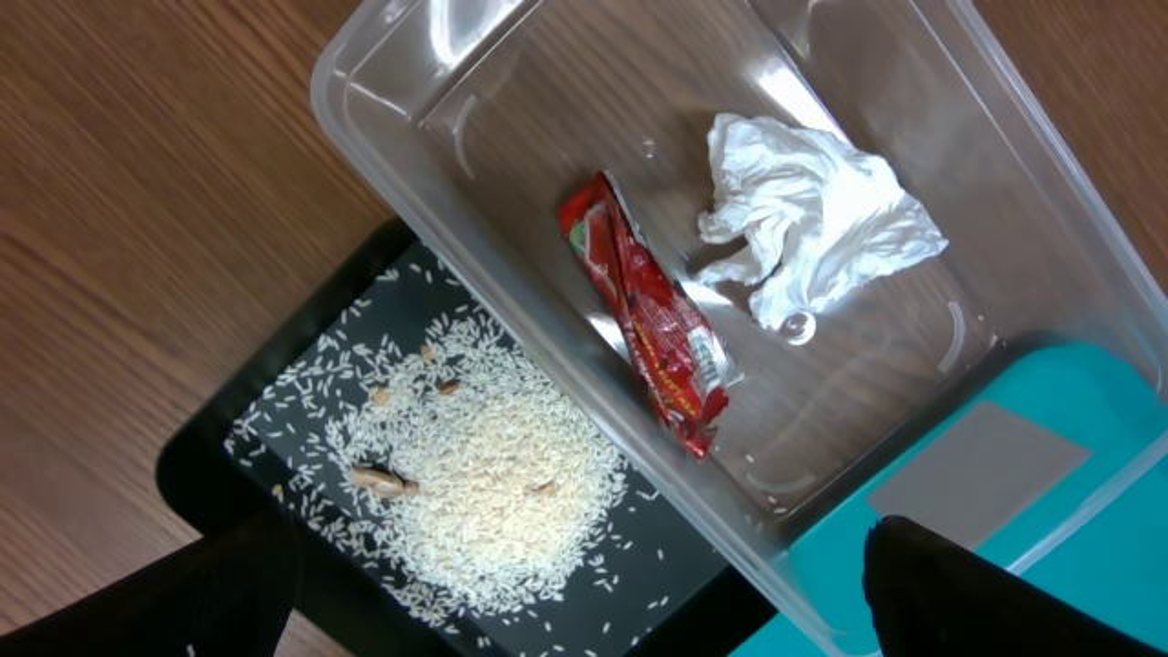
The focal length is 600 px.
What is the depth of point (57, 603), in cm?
32.4
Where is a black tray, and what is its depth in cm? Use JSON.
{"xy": [716, 610], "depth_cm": 33.4}
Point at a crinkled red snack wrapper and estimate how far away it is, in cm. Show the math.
Location: (683, 364)
Edges: (576, 195), (714, 417)
Apparent span = √((714 − 576)² + (417 − 195)²) = 261 px
True span ≈ 13.0 cm
Distance from the camera = focal length × true span / apparent span = 600 × 13.0 / 261 = 29.9 cm
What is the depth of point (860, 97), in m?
0.286
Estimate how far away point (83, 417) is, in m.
0.305
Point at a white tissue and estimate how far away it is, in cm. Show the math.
Location: (829, 219)
Edges: (702, 215), (946, 242)
Apparent span = √((946 − 702)² + (242 − 215)²) = 245 px
True span ≈ 11.2 cm
Distance from the camera = focal length × true span / apparent span = 600 × 11.2 / 245 = 27.4 cm
